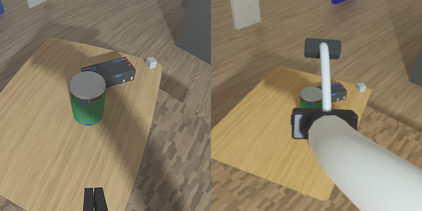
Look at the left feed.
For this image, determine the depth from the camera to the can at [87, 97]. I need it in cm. 34.1 cm.
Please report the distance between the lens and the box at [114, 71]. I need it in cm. 48.1 cm.
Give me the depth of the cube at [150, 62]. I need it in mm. 537 mm.
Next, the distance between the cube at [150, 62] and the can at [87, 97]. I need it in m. 0.284 m.
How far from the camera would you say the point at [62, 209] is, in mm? 315 mm.
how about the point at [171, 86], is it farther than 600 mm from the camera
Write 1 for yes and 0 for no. 1
